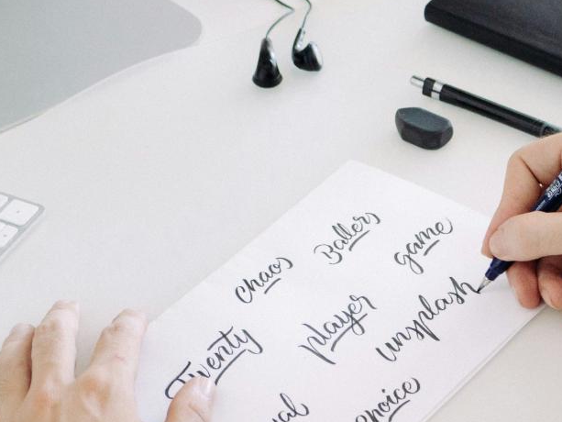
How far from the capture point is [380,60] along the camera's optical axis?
0.94m

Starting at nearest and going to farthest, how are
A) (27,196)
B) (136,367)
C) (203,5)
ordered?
(136,367)
(27,196)
(203,5)

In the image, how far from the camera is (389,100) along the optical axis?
90 cm

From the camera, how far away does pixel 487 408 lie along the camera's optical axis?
2.23 ft

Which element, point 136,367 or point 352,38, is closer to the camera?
point 136,367

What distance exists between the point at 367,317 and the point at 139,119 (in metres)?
0.29

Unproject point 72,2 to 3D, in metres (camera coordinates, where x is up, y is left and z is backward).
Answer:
(0.19, 0.19, -1.02)

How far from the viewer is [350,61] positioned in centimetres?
94

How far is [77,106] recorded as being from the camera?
93cm

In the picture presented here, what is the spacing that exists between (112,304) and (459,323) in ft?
0.79

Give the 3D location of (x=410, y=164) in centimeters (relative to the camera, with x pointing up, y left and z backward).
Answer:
(4, -10, -84)

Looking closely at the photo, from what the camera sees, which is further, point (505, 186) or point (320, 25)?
point (320, 25)

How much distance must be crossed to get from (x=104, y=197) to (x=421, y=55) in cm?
30

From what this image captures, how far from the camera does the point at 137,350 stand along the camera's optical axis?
72cm

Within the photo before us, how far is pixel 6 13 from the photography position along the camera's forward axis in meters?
1.01

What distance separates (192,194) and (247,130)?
0.27ft

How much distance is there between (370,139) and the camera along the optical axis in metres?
0.87

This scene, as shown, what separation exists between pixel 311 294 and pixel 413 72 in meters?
0.26

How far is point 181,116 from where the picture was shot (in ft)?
2.99

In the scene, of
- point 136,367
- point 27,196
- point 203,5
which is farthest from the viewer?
point 203,5

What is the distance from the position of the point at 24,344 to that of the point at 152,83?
0.29 metres

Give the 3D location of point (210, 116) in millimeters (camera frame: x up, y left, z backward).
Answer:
(78, 58, -906)
